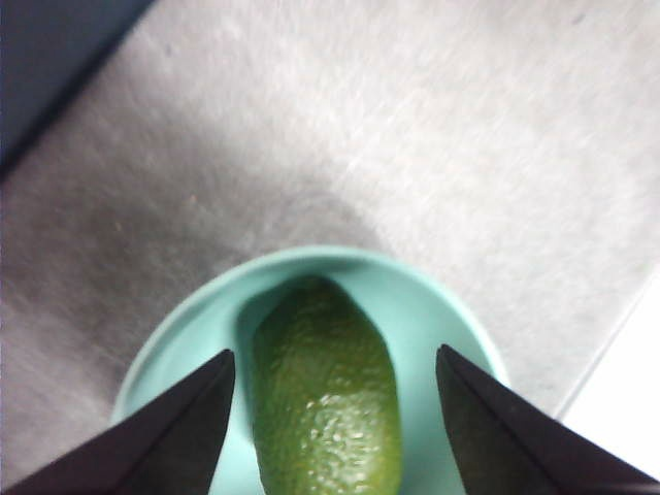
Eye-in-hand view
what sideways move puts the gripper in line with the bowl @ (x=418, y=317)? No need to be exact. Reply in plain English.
Approximately 0.03 m right.
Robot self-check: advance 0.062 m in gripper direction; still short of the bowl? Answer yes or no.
no
